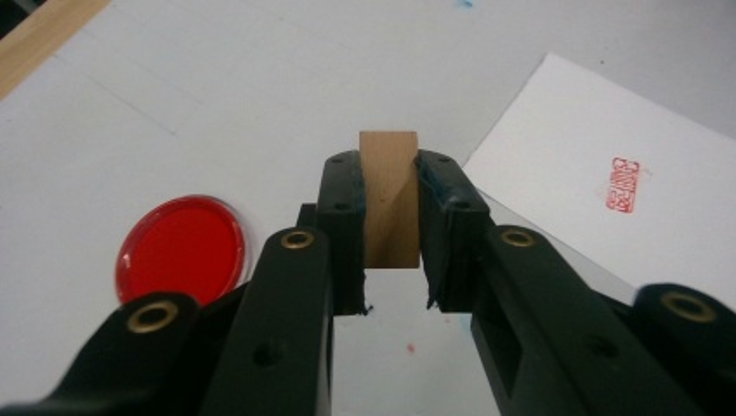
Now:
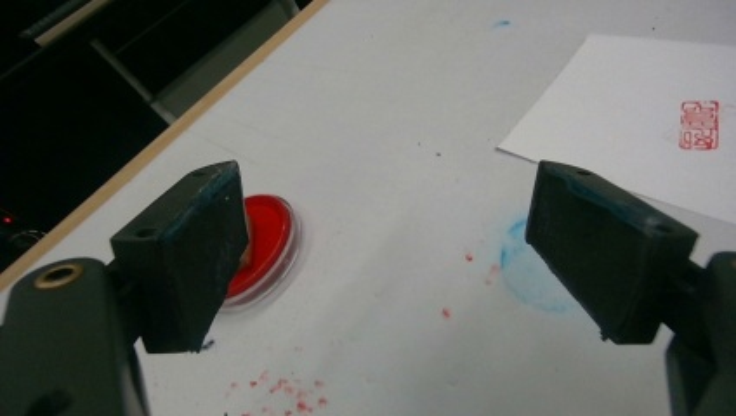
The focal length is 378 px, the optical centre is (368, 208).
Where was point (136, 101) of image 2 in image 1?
out of view
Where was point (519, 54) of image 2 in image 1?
[481, 56]
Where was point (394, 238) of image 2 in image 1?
hidden
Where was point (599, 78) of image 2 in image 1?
[552, 111]
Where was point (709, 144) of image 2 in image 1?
[626, 207]
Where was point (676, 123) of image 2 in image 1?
[606, 179]
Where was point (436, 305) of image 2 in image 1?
[403, 340]
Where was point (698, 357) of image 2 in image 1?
on the gripper
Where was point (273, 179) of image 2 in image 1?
[206, 165]
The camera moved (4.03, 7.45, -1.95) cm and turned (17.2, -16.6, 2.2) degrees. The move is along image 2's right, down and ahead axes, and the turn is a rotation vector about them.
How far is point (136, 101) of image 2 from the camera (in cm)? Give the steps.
In image 1: out of view, so can't triangulate
Estimated depth ≈ 149.5 cm
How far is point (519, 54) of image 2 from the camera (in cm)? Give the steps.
In image 1: (481, 56)
Lens distortion: small
Without the rotation = (481, 56) rotated by (-17.2, 16.6, -2.2) degrees = (597, 160)
Parallax in y = 160 − 54 = 106 px
Pixels from centre = 160 − 208 = -48 px
Depth = (focal length × move down − pixels from centre × move ahead) / parallax = (378 × 7.45 − (-48) × (-1.95)) / 106 = (2816.1 − 93.6) / 106 = 2722.5 / 106 = 25.7 cm
